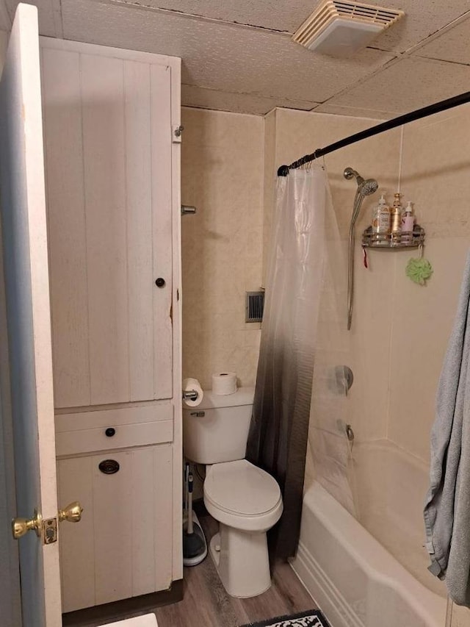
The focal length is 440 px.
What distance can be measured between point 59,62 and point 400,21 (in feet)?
3.75

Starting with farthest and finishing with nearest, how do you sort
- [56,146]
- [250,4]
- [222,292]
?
[222,292]
[56,146]
[250,4]

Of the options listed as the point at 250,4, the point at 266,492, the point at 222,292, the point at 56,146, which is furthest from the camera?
the point at 222,292

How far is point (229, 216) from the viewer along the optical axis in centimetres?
236

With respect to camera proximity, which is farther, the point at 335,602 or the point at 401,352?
the point at 401,352

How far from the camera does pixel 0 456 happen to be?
1331 mm

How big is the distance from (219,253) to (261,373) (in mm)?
670

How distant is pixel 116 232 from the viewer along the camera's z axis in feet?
5.54

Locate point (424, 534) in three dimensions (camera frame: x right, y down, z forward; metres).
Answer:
(0.87, 1.02, 2.04)

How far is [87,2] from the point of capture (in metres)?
1.31

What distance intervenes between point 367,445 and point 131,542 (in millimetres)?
1332

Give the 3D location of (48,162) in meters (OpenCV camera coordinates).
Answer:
(-0.67, -0.54, 1.59)

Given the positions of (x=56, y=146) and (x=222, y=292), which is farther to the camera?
(x=222, y=292)

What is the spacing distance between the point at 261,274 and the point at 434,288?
886 millimetres

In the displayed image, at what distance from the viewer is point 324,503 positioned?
1.98 m

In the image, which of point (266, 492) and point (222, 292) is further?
point (222, 292)

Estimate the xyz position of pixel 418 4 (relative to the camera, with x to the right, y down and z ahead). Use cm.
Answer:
(53, -89, 128)

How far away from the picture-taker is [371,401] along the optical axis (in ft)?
8.25

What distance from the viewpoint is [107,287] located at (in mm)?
1698

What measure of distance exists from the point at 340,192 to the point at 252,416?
49.0 inches

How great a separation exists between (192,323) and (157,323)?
57 cm

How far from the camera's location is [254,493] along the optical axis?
1.98 meters

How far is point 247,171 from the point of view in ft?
7.75
